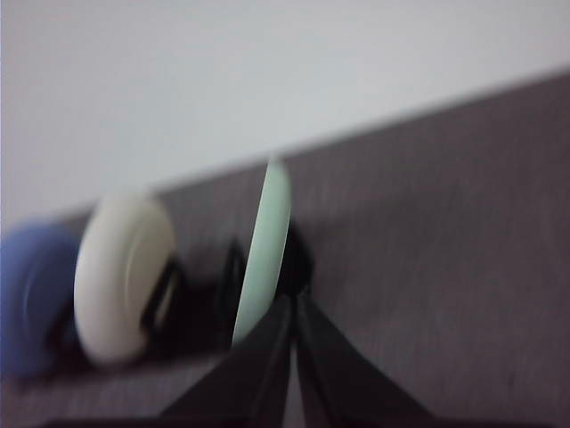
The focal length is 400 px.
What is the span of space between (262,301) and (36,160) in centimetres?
75.9

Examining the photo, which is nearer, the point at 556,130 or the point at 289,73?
the point at 556,130

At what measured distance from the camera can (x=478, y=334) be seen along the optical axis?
36.7 cm

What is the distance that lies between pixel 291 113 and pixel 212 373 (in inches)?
27.62

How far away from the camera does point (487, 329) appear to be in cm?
36.8

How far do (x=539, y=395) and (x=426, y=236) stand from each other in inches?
8.39

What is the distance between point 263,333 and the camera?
9.7cm

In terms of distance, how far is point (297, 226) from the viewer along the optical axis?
0.600 meters

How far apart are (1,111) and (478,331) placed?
0.910m

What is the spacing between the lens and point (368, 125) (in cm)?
74.8

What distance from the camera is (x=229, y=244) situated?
62.9 centimetres

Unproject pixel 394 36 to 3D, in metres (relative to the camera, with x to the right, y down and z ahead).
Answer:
(0.166, -0.287, 0.656)

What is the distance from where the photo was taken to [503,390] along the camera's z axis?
32.2 centimetres

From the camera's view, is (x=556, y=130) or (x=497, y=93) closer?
(x=556, y=130)

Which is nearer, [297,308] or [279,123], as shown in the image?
[297,308]

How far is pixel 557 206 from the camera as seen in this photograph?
0.452m

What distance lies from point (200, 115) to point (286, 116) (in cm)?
16.3

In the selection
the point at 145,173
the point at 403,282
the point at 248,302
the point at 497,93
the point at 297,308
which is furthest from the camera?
the point at 145,173

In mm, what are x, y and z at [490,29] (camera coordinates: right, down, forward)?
(311, -289, 638)

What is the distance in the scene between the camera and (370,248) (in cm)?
50.8

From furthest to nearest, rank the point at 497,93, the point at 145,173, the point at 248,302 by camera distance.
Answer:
the point at 145,173
the point at 497,93
the point at 248,302

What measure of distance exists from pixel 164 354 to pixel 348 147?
18.45 inches

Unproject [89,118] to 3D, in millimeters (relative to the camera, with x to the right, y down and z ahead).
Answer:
(-396, -185, 789)
